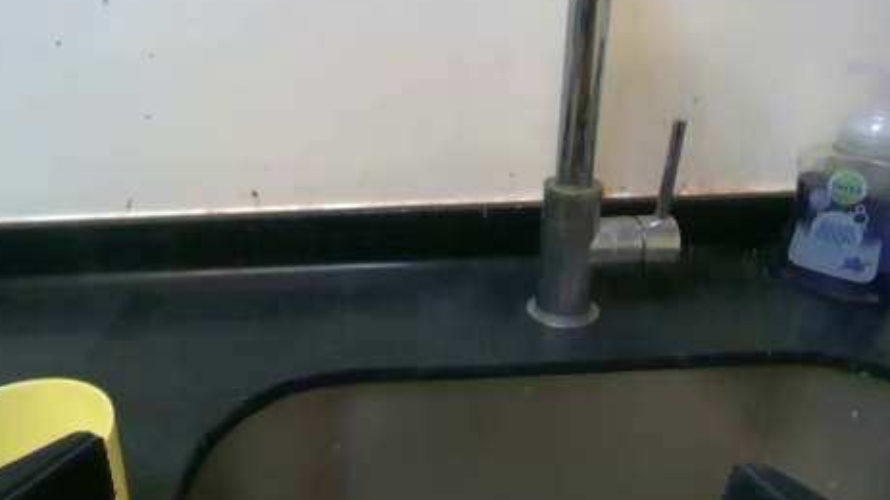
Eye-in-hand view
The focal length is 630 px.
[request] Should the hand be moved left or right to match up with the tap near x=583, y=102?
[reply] Right.
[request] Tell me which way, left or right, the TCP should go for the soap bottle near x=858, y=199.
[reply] Right.
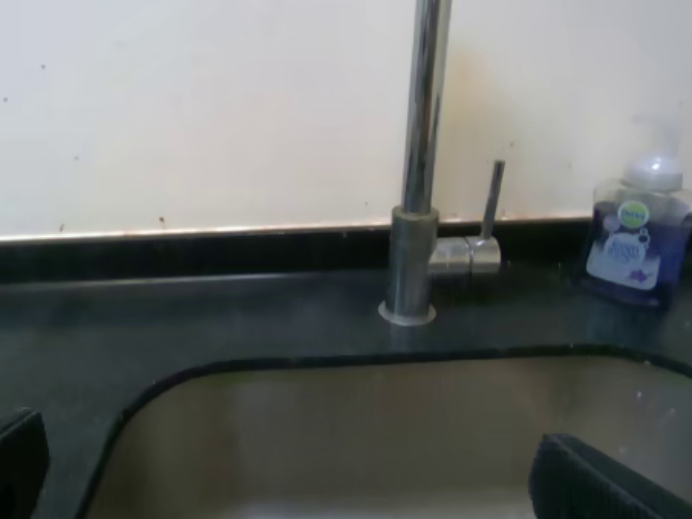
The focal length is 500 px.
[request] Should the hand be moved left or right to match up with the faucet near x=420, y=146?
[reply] Right.
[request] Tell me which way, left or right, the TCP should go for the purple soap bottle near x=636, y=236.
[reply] Right.
